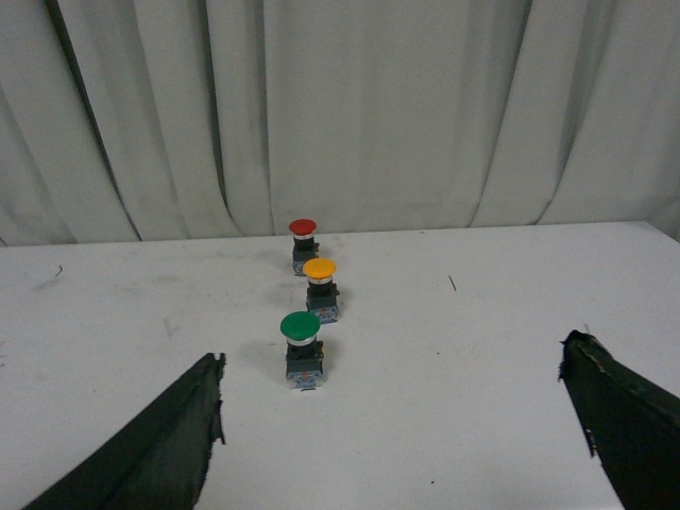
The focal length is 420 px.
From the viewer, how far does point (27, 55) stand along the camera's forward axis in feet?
1.759

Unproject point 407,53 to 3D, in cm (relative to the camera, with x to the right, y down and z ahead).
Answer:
(8.6, -26.9, 54.7)

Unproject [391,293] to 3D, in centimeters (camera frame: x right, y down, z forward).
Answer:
(6.7, 4.5, 56.9)

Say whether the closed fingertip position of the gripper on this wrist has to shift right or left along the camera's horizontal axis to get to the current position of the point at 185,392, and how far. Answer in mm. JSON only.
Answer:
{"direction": "left", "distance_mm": 38}

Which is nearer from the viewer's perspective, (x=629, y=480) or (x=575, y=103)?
(x=629, y=480)

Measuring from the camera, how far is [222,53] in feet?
1.748

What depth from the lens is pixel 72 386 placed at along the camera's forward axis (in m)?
0.446

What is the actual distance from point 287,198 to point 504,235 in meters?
0.360

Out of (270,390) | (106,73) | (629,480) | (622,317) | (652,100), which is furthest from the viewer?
(652,100)

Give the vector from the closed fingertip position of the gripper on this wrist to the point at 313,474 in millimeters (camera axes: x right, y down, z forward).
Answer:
(-31, 158, 254)

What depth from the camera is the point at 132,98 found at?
0.572 meters

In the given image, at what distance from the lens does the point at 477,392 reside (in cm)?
42.2

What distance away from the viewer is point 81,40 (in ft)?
1.712

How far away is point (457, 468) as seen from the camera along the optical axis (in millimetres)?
355

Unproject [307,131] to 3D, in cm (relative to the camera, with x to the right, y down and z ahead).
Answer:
(-4.8, -18.4, 60.3)

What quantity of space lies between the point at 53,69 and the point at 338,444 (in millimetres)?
586

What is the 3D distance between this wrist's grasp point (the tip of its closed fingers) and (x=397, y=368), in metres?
0.368

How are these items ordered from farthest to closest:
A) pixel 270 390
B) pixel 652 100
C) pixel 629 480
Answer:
pixel 652 100 > pixel 270 390 > pixel 629 480

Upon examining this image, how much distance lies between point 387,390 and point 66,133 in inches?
22.21

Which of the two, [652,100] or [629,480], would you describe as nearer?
[629,480]

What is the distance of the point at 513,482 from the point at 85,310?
0.539 m

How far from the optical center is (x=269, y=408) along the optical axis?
16.23 inches

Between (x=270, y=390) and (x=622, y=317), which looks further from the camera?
(x=622, y=317)

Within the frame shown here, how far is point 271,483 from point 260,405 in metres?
0.083

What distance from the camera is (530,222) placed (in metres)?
0.719

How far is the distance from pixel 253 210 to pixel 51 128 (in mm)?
303

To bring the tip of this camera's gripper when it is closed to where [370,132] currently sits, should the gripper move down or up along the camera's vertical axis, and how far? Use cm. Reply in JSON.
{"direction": "up", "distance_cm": 20.7}
